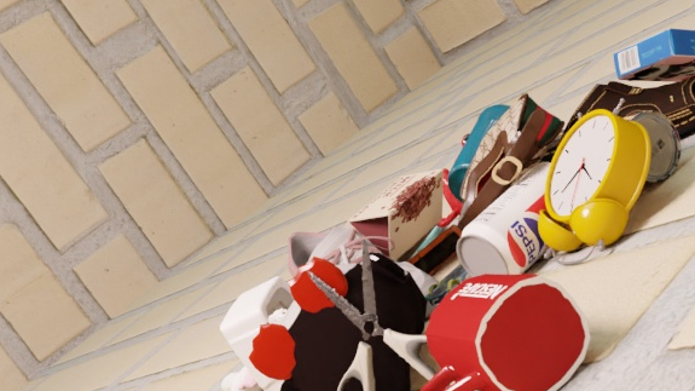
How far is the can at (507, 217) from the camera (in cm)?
108.5
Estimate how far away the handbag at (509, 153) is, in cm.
115.3
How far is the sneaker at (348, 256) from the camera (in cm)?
119.6
